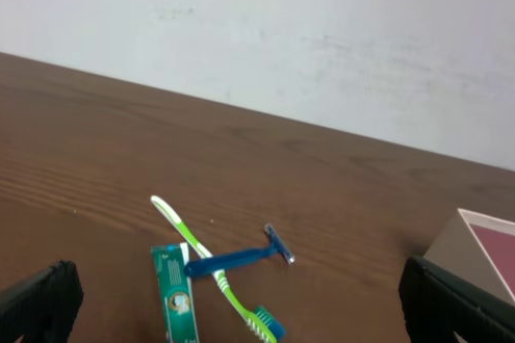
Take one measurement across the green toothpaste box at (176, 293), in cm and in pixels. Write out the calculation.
Physical span ≈ 2.3 cm
Edges: (161, 296), (191, 292)
Apparent span = sqrt((191 - 161)^2 + (296 - 292)^2) = 30 px
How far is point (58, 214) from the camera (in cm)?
32.2
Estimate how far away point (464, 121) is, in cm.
58.0
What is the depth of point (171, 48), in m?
0.583
